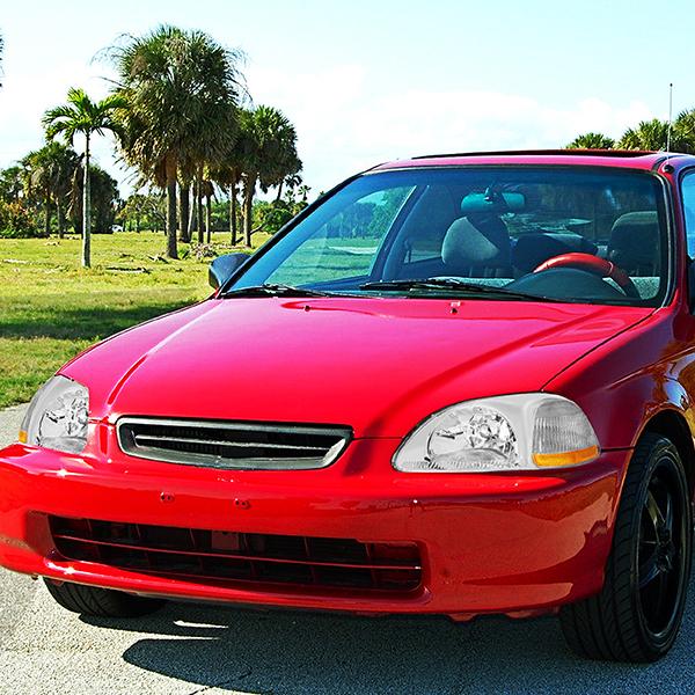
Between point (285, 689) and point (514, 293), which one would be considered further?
point (514, 293)

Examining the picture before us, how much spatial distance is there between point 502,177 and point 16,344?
30.7ft

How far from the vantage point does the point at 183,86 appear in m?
46.6

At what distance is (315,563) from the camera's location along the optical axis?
331 centimetres

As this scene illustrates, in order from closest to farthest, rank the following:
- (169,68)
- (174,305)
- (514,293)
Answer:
1. (514,293)
2. (174,305)
3. (169,68)

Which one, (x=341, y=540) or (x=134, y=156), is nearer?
(x=341, y=540)

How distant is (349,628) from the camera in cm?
396

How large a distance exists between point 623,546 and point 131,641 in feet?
4.91

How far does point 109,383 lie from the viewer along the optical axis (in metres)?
3.67

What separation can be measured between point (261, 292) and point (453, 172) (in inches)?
38.8

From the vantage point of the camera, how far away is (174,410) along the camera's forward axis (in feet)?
11.3

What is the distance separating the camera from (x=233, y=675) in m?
3.58

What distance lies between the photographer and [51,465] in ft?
11.6

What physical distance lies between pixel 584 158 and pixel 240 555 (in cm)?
231

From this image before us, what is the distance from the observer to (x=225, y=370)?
359cm

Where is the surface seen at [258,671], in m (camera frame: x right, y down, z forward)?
(-0.25, 0.90, 3.61)

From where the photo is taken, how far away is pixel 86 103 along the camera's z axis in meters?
37.2

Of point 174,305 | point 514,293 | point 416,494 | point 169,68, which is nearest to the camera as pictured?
point 416,494

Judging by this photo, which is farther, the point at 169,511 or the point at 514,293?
the point at 514,293

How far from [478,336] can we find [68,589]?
150cm

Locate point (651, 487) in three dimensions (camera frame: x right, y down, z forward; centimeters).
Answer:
(87, 40, 373)

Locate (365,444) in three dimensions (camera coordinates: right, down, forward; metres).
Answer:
(0.05, 0.24, 3.28)

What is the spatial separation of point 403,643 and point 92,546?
3.15 ft
